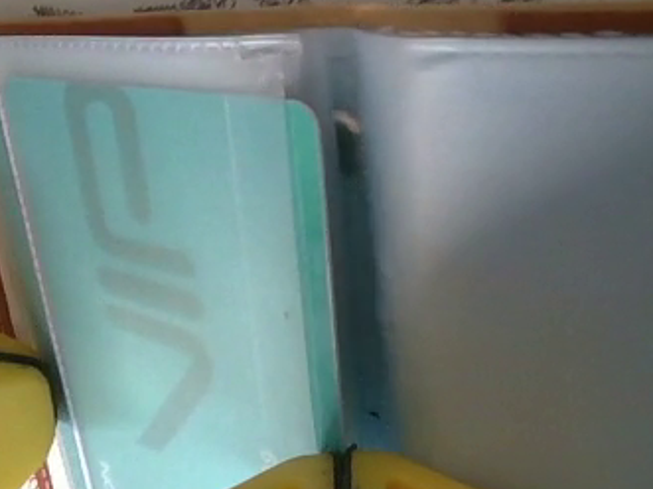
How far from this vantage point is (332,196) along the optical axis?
3.47 inches

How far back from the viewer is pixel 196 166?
9.3 cm

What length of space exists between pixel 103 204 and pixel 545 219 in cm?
6.0

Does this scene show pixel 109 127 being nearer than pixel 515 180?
No

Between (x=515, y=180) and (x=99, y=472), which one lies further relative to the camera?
(x=99, y=472)

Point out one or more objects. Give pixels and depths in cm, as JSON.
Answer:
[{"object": "teal card", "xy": [188, 279], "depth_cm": 10.0}]

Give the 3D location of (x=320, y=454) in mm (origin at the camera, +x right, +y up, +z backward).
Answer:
(-1, -24, -91)

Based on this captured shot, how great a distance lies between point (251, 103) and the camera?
85mm

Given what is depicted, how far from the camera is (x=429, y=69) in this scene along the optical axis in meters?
0.07

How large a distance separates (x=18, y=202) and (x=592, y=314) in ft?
0.28

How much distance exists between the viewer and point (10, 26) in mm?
120

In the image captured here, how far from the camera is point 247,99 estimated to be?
0.279 ft

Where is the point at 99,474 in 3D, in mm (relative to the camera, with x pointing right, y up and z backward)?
(-38, -38, -130)

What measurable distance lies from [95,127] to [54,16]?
27 mm

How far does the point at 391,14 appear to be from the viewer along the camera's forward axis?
84mm

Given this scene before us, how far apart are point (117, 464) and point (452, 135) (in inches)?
3.23

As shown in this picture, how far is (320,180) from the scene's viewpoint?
0.09 metres
